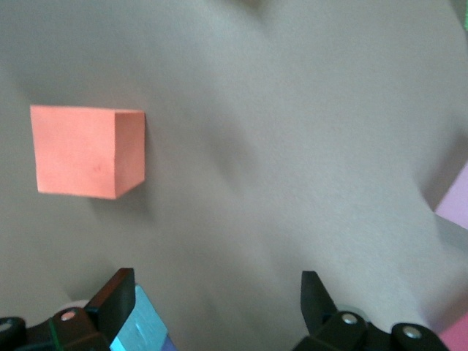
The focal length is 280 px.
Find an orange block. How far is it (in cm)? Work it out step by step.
Location: (87, 151)
Edge pixels: (85, 196), (89, 107)
Apparent span = sqrt((89 - 85)^2 + (196 - 107)^2) = 89 px
True span ≈ 6.3 cm
Depth = focal length * true span / apparent span = 280 * 6.3 / 89 = 19.8 cm
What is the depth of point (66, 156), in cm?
19.8
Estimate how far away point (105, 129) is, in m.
0.19
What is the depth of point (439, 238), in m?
0.26
